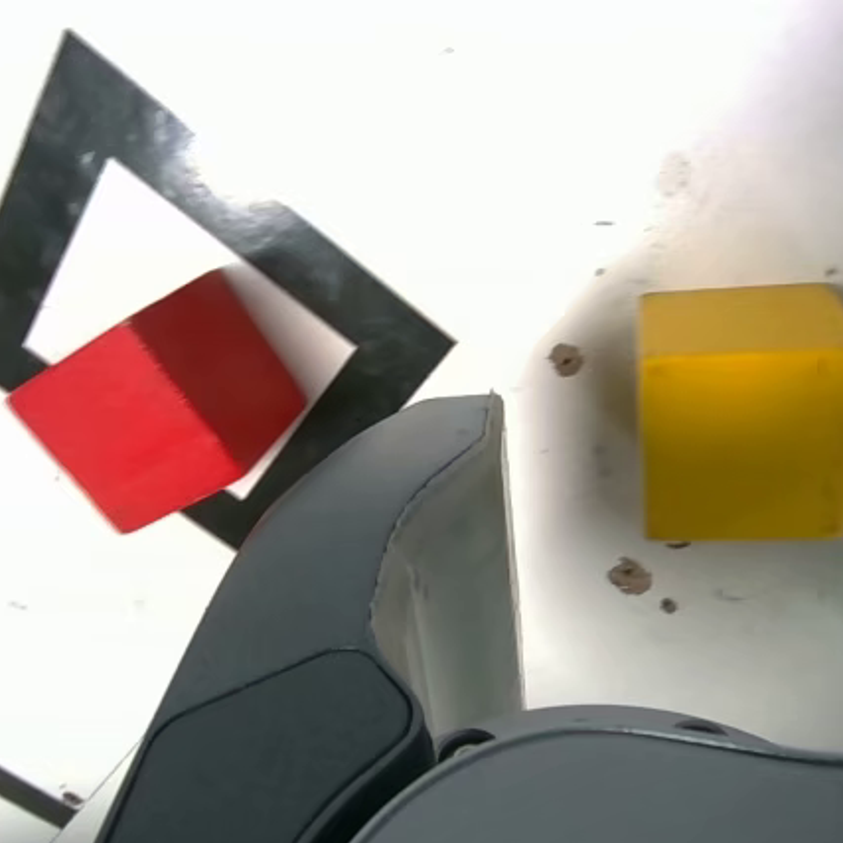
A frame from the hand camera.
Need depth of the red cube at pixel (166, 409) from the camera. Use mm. 160 millimetres
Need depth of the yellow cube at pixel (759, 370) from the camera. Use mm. 136 millimetres
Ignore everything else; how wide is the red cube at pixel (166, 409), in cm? 5.4 centimetres
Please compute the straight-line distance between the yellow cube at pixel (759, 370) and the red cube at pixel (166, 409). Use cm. 11.7 centimetres
